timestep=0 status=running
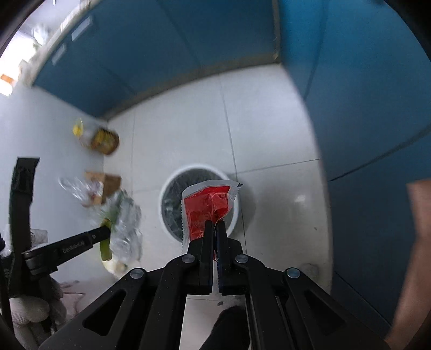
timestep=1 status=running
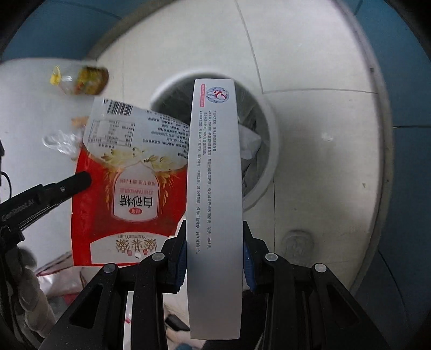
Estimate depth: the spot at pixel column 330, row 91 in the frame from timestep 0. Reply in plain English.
The camera sees the spot at pixel column 330, row 91 in the frame from timestep 0 at a depth of 12.8 inches.
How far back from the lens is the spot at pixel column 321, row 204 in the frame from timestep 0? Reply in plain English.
From where the picture was taken, the spot at pixel column 321, row 204 in the frame from timestep 0 is about 22.6 inches away.
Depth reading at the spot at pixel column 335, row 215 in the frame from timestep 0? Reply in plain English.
The spot at pixel column 335, row 215 in the frame from timestep 0 appears at a camera distance of 18.8 inches.
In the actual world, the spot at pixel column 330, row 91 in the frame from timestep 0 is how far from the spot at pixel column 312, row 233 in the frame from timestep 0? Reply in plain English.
A string stretched from the spot at pixel column 330, row 91 in the frame from timestep 0 to the spot at pixel column 312, row 233 in the frame from timestep 0 would measure 20.5 inches.
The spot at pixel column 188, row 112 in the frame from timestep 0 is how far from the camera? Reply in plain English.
The scene depth at the spot at pixel column 188, row 112 in the frame from timestep 0 is 31.8 inches.
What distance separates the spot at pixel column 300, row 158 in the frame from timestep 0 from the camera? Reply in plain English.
From the lens, the spot at pixel column 300, row 158 in the frame from timestep 0 is about 24.5 inches away.
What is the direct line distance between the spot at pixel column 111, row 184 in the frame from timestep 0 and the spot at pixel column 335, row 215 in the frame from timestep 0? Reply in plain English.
Between the spot at pixel column 111, row 184 in the frame from timestep 0 and the spot at pixel column 335, row 215 in the frame from timestep 0, the distance is 42.4 inches.
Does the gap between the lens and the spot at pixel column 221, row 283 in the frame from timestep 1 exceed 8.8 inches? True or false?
False
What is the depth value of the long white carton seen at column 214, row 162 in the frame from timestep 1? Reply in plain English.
In camera coordinates, the long white carton seen at column 214, row 162 in the frame from timestep 1 has a depth of 4.5 inches.
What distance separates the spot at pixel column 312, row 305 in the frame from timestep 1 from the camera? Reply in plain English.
As far as I can tell, the spot at pixel column 312, row 305 in the frame from timestep 1 is 1.9 inches from the camera.
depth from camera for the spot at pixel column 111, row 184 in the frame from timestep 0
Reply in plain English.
As far as I can tell, the spot at pixel column 111, row 184 in the frame from timestep 0 is 32.1 inches from the camera.
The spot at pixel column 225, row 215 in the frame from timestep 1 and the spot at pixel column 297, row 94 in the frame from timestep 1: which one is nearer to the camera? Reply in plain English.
In the depth comparison of the spot at pixel column 225, row 215 in the frame from timestep 1 and the spot at pixel column 297, row 94 in the frame from timestep 1, the closer one is the spot at pixel column 225, row 215 in the frame from timestep 1.
